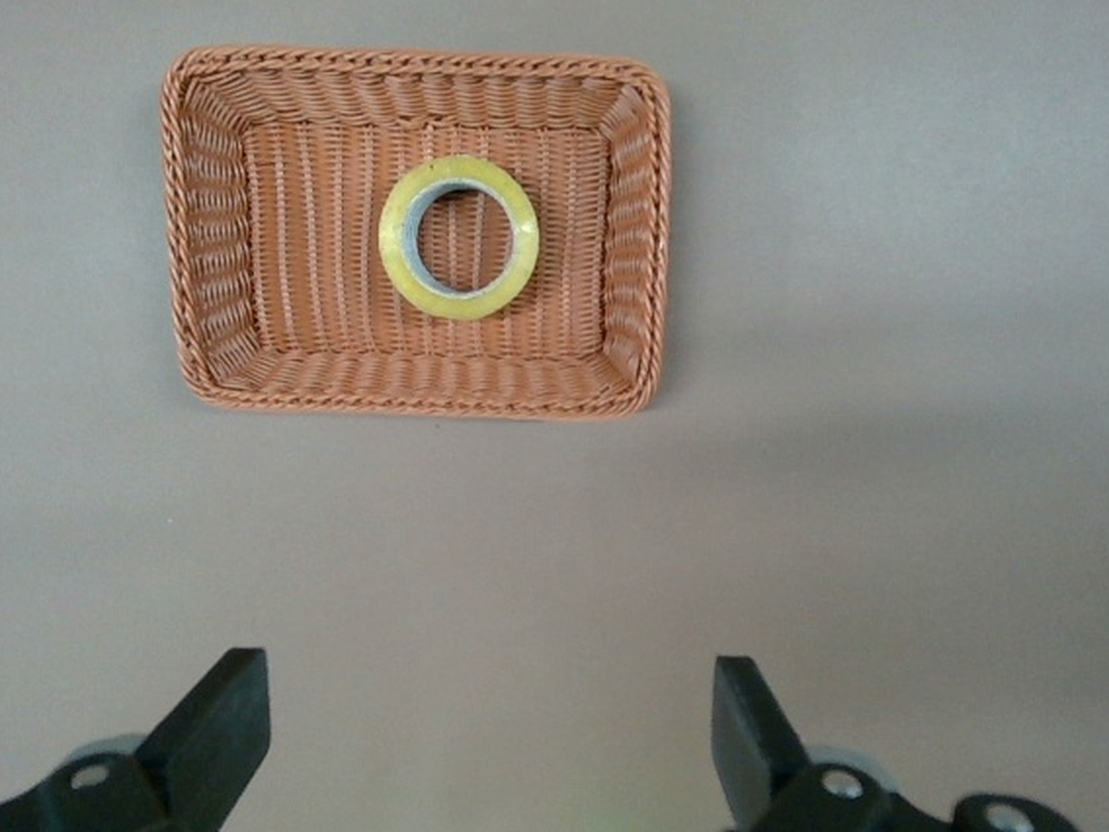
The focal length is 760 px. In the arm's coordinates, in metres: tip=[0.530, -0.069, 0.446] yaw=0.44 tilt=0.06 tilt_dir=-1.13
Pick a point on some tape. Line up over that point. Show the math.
Tape: pixel (459, 172)
Spot straight below the gripper: (527, 418)
Error right in the picture ≈ -0.044 m
Error up in the picture ≈ 0.176 m
Picture right, in the arm's axes = (cos(yaw), sin(yaw)) = (cos(0.44), sin(0.44)) = (0.905, 0.426)
Picture up, in the arm's axes = (-sin(yaw), cos(yaw)) = (-0.426, 0.905)
Move = error right * picture right + error up * picture up = -0.044 * (0.905, 0.426) + 0.176 * (-0.426, 0.905) = (-0.115, 0.141) m
Goal = tip + move = (0.530, -0.069) + (-0.115, 0.141) = (0.415, 0.072) m
Length of the move = sqrt((-0.115)^2 + 0.141^2) = 0.182 m
Lined up already (within 0.02 m)? 0.182 >= 0.02, so no
